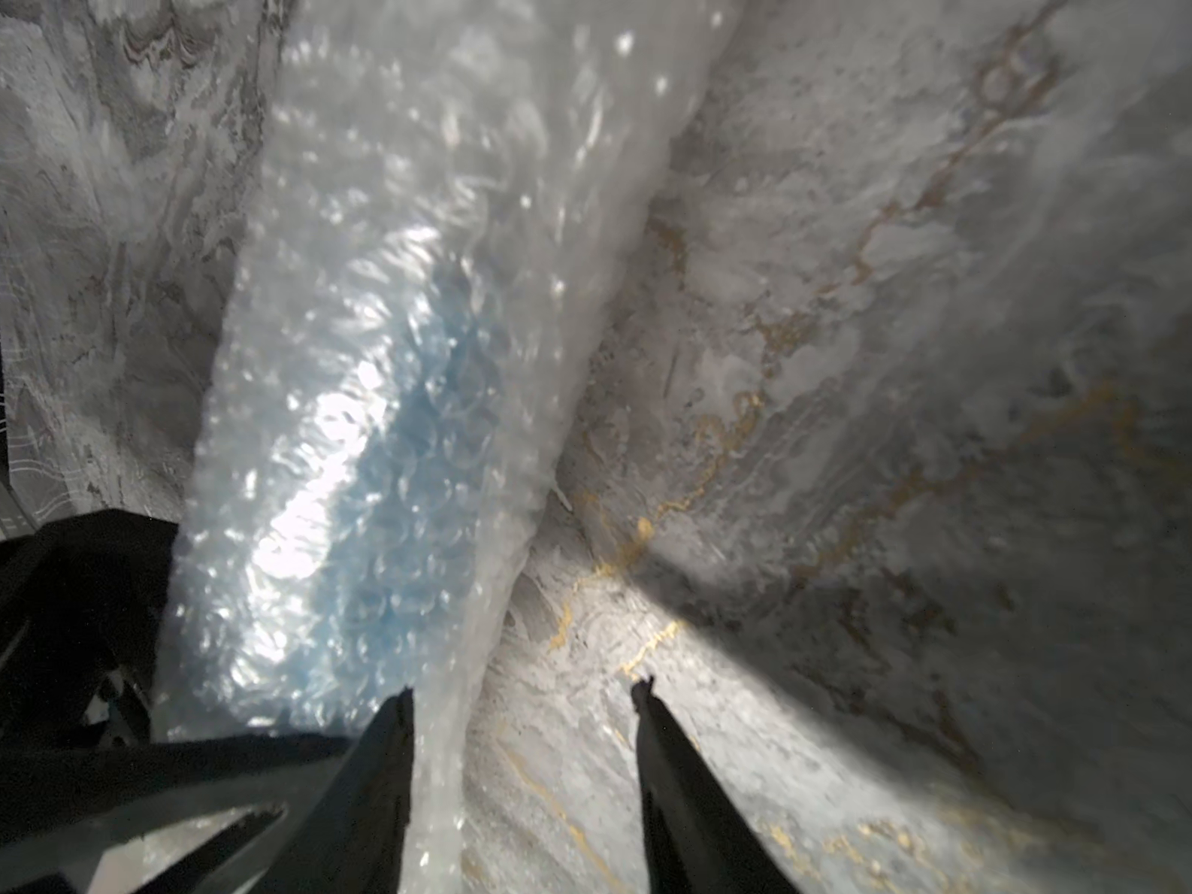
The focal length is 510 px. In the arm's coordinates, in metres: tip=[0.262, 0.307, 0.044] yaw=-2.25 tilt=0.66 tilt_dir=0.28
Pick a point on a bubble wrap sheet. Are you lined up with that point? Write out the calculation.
Bubble wrap sheet: at (358, 462)
Where the gripper would land if it went straight down: (613, 650)
Gap right in the image ≈ -0.033 m
Gap up in the image ≈ 0.047 m
Image right, in the arm's axes = (cos(yaw), sin(yaw)) = (cos(-2.25), sin(-2.25)) = (-0.628, -0.778)
Image up, in the arm's axes = (-sin(yaw), cos(yaw)) = (0.778, -0.628)
Move = gap right × image right + gap up × image up = -0.033 × (-0.628, -0.778) + 0.047 × (0.778, -0.628) = (0.057, -0.004) m
New position = tip + move = (0.262, 0.307) + (0.057, -0.004) = (0.319, 0.303) m
Distance to move = √(0.057² + (-0.004)²) = 0.057 m
Lined up (within 0.02 m)? 0.057 ≥ 0.02, so no
